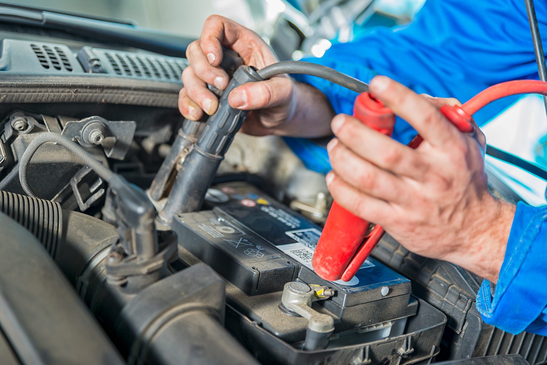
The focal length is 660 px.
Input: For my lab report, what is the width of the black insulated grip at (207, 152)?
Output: To grasp the black insulated grip at (207, 152), the gripper must open about 1.1 in.
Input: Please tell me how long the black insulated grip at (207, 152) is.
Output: Tip to tip, the black insulated grip at (207, 152) measures about 6.5 in.
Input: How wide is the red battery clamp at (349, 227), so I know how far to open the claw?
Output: Width-wise, the red battery clamp at (349, 227) comes in at 1.7 in.
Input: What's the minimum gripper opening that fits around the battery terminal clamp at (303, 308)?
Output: A grasp on the battery terminal clamp at (303, 308) requires a jaw opening of about 1.5 in.
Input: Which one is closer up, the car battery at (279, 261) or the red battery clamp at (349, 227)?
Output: When the car battery at (279, 261) and the red battery clamp at (349, 227) are compared by distance to the camera, the closer is the red battery clamp.
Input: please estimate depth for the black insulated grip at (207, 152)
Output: In camera coordinates, the black insulated grip at (207, 152) has a depth of 24.1 in.
